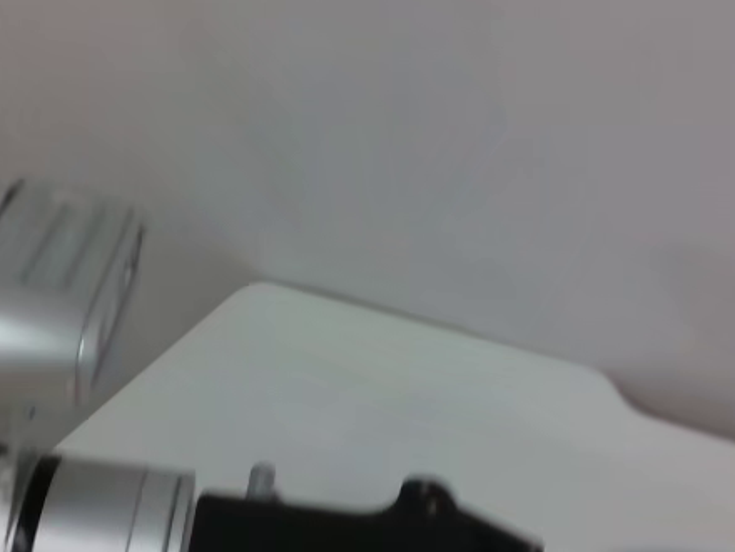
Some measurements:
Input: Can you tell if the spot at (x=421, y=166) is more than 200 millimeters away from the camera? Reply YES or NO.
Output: YES.
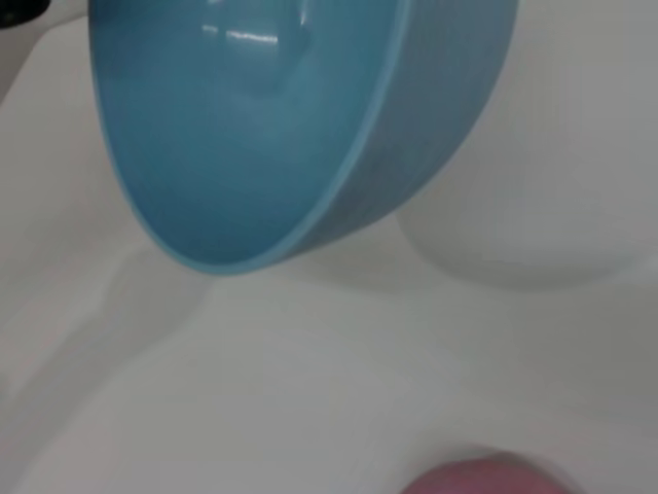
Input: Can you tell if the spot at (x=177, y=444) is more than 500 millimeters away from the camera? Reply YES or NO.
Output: NO.
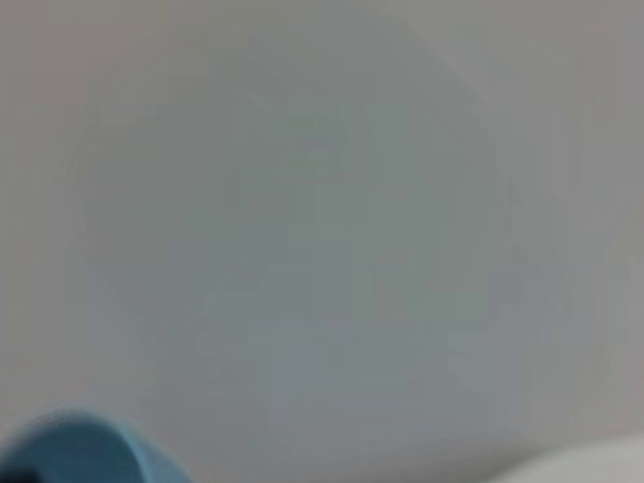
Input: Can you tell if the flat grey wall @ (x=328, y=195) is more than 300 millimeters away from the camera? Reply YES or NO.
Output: YES.
